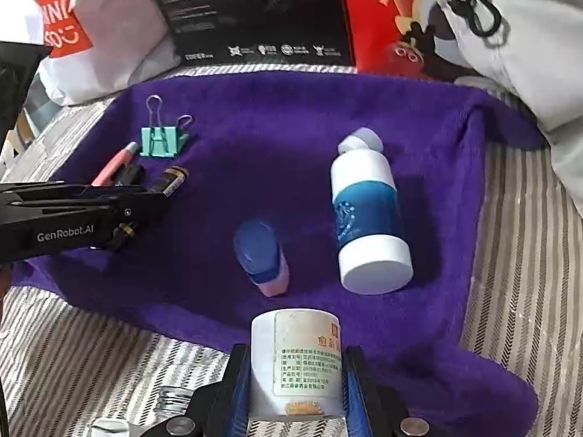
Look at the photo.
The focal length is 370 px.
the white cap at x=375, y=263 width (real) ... 3.4 centimeters.
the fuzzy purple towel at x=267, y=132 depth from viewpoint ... 28.1 centimeters.
